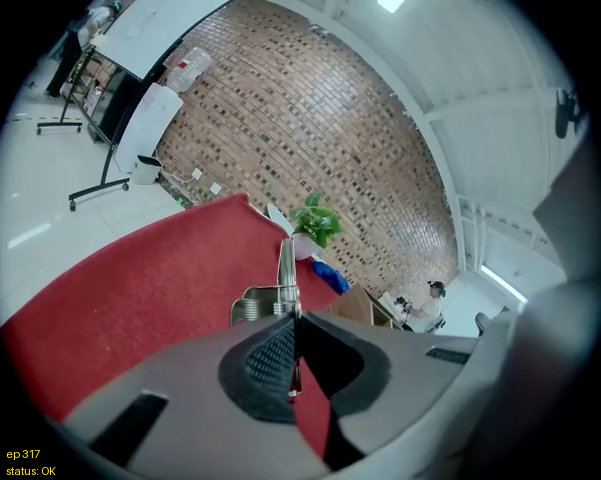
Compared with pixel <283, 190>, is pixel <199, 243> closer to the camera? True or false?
True
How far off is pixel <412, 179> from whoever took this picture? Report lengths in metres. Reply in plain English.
That's 1.503 m.
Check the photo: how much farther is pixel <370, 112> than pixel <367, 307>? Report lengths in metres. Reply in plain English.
About 0.926 m further away.
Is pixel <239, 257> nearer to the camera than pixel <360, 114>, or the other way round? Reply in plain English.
That would be pixel <239, 257>.
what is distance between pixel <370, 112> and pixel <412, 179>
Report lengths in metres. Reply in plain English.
Approximately 0.991 m.
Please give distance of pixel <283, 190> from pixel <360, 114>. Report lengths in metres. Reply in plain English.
Just about 1.179 m.
